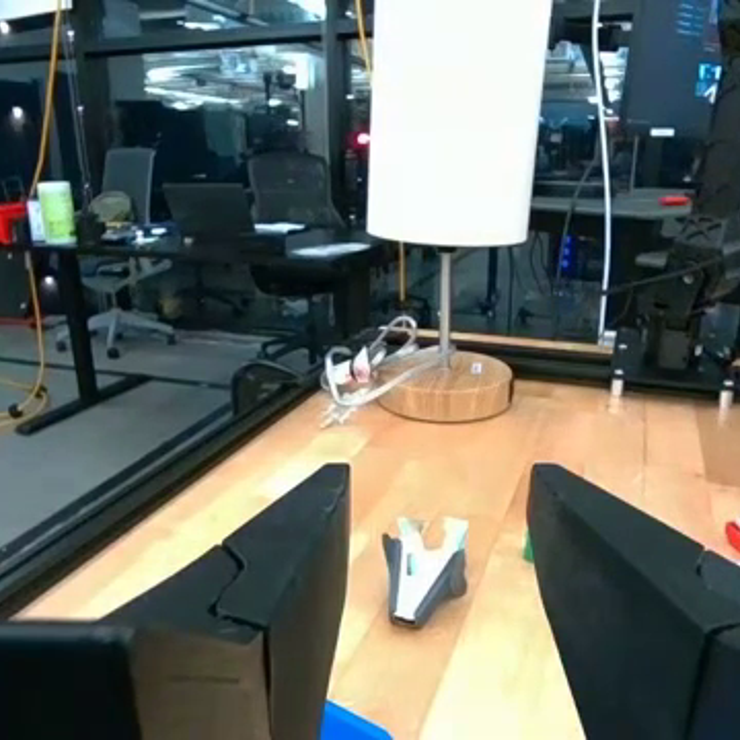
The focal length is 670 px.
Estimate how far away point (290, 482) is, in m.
0.535
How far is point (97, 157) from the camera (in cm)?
370.6
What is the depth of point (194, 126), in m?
3.627
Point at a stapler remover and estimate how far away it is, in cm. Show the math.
Pixel: (424, 570)
Opposite edges: (387, 572), (465, 572)
Apparent span = 465 − 387 = 78 px
Actual span ≈ 4.7 cm
Depth = focal length × actual span ÷ apparent span = 670 × 4.7 ÷ 78 = 40.4 cm
